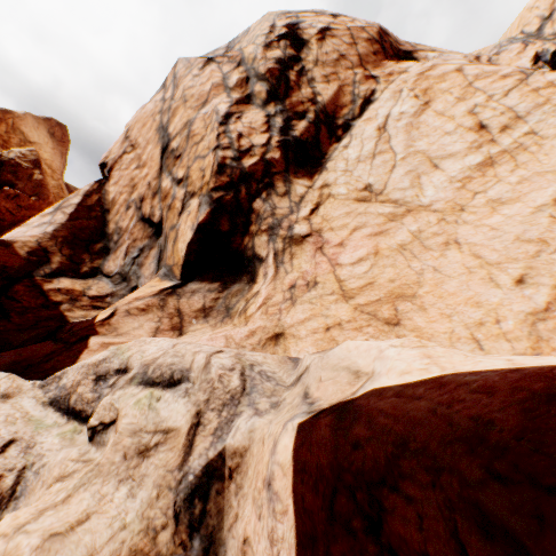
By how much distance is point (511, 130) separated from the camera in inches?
529

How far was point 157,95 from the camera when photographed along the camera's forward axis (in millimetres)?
22830

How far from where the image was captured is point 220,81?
60.4 ft

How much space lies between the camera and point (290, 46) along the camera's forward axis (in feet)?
62.3

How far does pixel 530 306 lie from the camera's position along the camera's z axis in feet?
26.9

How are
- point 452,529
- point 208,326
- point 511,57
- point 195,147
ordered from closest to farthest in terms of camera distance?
point 452,529 < point 208,326 < point 195,147 < point 511,57

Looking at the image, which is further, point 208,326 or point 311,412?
point 208,326

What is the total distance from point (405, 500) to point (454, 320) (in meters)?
8.26

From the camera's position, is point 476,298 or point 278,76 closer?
point 476,298

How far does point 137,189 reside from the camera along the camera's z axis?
20002 mm

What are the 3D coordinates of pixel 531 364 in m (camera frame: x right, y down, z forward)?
(1.45, 0.50, 2.12)

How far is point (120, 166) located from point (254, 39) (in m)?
10.1

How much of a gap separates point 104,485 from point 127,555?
0.84 metres

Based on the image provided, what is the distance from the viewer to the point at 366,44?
19.2m

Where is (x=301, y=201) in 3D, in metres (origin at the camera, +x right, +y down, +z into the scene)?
(0.90, -2.92, 14.63)

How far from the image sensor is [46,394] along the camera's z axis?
23.6 feet

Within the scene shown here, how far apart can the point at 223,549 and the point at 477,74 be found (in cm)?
1876

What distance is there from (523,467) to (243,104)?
60.2ft

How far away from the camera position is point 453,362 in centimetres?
263

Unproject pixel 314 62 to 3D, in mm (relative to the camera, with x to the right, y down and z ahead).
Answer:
(1703, -10321, 18562)

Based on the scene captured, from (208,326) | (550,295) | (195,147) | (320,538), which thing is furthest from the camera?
(195,147)

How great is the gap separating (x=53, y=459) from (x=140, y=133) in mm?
20368

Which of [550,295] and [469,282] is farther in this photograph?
[469,282]
